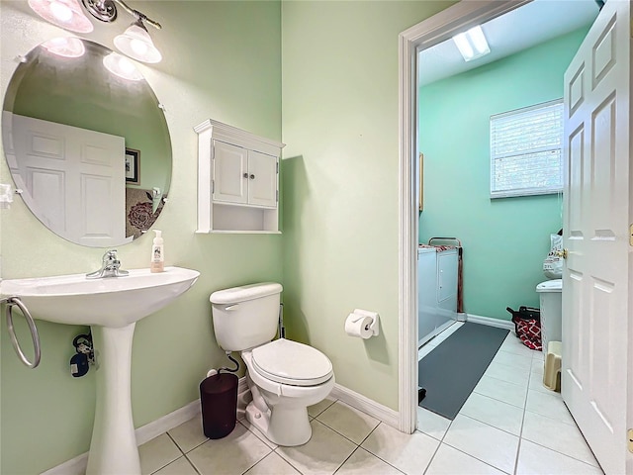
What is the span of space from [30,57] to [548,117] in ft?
12.4

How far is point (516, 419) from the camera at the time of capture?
147cm

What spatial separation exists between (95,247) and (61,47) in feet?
2.78

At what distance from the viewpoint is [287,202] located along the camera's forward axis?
194cm

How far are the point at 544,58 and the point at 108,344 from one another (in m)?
4.03

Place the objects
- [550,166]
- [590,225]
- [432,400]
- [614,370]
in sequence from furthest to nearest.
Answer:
[550,166]
[432,400]
[590,225]
[614,370]

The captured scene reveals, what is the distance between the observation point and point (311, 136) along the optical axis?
1.79 metres

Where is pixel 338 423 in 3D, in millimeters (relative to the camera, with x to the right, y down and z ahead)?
(123, 1025, 1462)

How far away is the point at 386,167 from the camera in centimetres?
144

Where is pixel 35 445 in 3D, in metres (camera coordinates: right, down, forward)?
(-1.11, 0.82, 1.04)

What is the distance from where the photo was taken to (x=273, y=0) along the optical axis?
6.16ft

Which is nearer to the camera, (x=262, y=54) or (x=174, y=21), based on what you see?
(x=174, y=21)

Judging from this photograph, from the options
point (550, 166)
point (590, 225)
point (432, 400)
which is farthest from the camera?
point (550, 166)

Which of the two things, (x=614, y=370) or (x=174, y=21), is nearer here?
(x=614, y=370)

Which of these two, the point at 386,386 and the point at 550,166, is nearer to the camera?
the point at 386,386

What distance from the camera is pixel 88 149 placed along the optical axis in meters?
1.18

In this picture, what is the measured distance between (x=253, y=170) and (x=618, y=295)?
5.85 ft

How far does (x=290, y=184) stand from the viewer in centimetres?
192

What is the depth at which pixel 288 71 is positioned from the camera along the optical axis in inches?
75.5

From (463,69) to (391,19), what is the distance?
85.3 inches

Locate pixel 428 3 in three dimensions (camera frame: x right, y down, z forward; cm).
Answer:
(54, -113, 128)

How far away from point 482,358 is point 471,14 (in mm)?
2305

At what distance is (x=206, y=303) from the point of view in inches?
60.9
